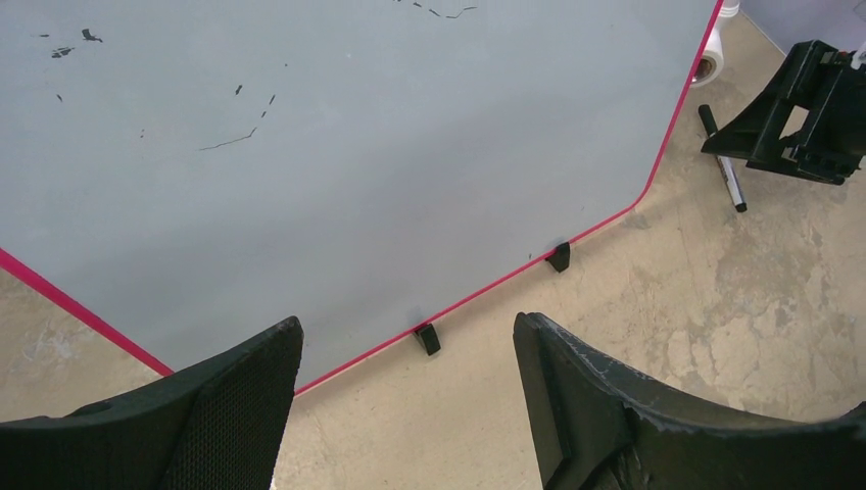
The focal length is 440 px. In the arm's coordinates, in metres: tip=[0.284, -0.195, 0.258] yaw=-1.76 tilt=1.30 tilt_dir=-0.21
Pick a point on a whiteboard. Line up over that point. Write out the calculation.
Whiteboard: pixel (314, 160)
Spot straight below the gripper: (407, 405)
Gap right in the picture ≈ -0.053 m
Gap up in the picture ≈ 0.096 m
Picture right, in the arm's axes = (cos(yaw), sin(yaw)) = (cos(-1.76), sin(-1.76)) = (-0.188, -0.982)
Picture up, in the arm's axes = (-sin(yaw), cos(yaw)) = (0.982, -0.188)
Move = gap right * picture right + gap up * picture up = -0.053 * (-0.188, -0.982) + 0.096 * (0.982, -0.188) = (0.104, 0.034) m
Goal = tip + move = (0.284, -0.195) + (0.104, 0.034) = (0.388, -0.161) m
Distance to move = sqrt(0.104^2 + 0.034^2) = 0.109 m
Lined up already (within 0.02 m)? 0.109 >= 0.02, so no
